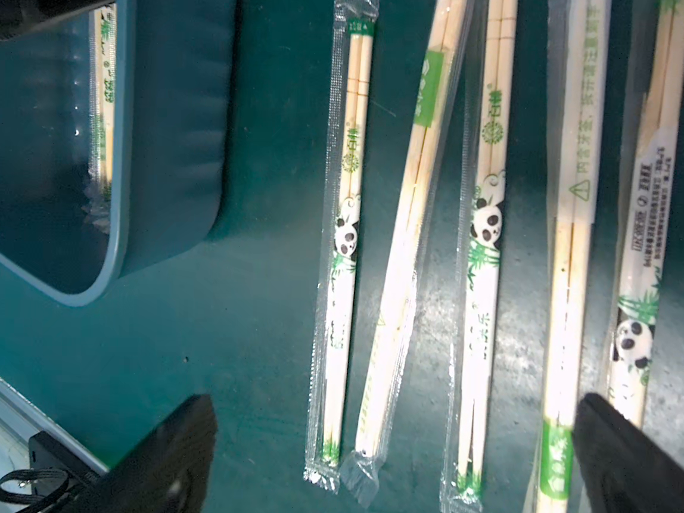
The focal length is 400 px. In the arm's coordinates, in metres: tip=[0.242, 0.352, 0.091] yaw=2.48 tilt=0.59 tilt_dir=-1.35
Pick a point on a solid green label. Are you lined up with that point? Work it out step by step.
Solid green label: at (431, 67)
Spot straight below the gripper: (474, 319)
Offset right in the image ≈ -0.019 m
Offset up in the image ≈ 0.094 m
Image right, in the arm's axes = (cos(yaw), sin(yaw)) = (cos(2.48), sin(2.48)) = (-0.789, 0.614)
Image up, in the arm's axes = (-sin(yaw), cos(yaw)) = (-0.614, -0.789)
Move = offset right × image right + offset up × image up = -0.019 × (-0.789, 0.614) + 0.094 × (-0.614, -0.789) = (-0.043, -0.086) m
New position = tip + move = (0.242, 0.352) + (-0.043, -0.086) = (0.199, 0.266) m
Distance to move = √((-0.043)² + (-0.086)²) = 0.096 m
Lined up (within 0.02 m)? 0.096 ≥ 0.02, so no
